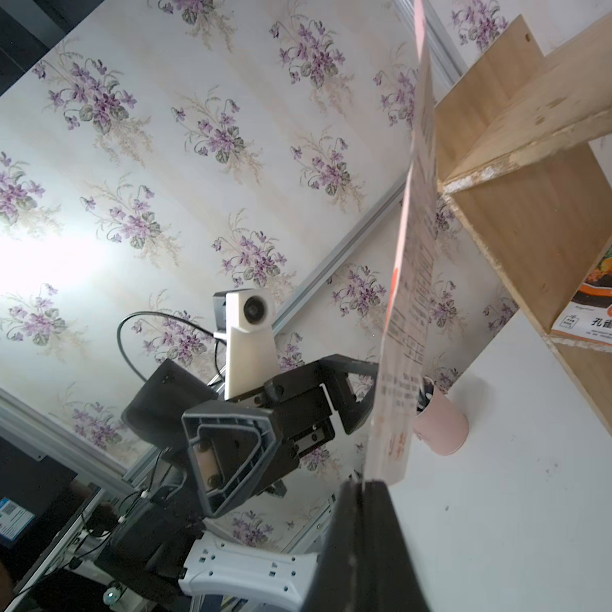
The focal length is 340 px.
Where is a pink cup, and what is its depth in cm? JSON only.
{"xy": [441, 429], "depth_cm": 63.8}
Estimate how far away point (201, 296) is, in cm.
67.7
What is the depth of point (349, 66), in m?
0.675
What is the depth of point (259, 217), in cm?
68.3
